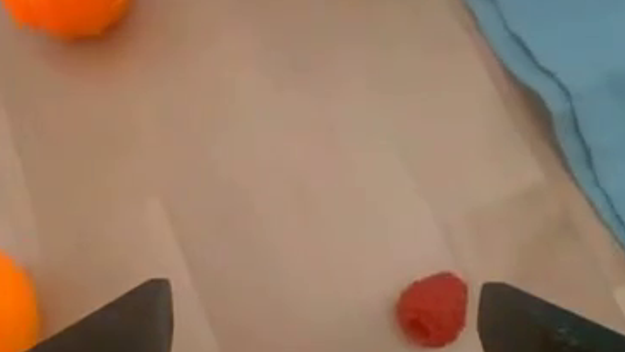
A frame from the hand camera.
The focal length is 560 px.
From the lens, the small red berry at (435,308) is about 19 centimeters away.
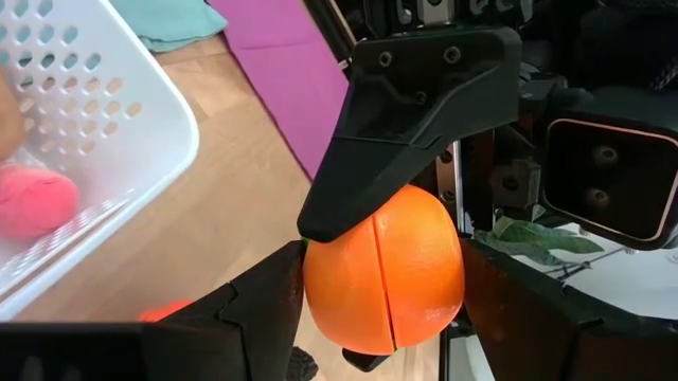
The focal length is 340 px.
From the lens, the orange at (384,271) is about 9 centimeters away.
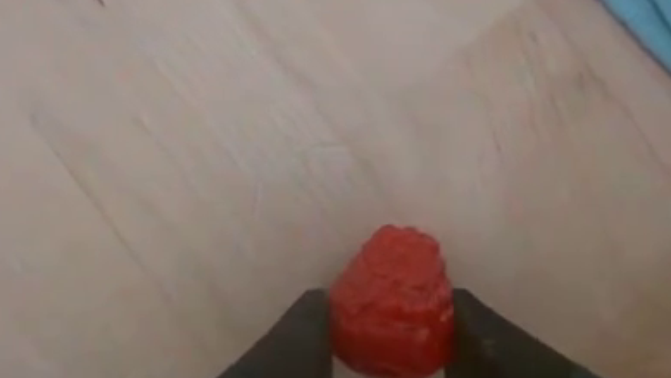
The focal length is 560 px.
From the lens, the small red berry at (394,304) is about 8 centimeters away.
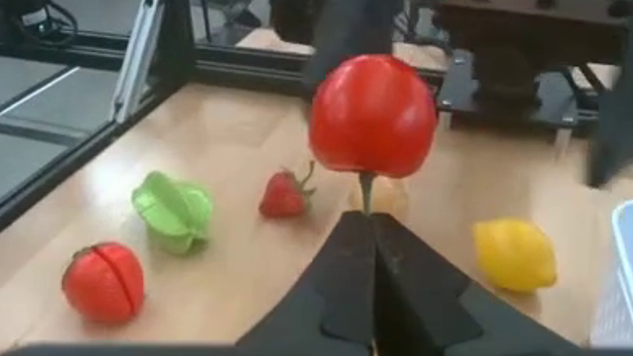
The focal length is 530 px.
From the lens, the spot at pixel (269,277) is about 35 centimeters away.
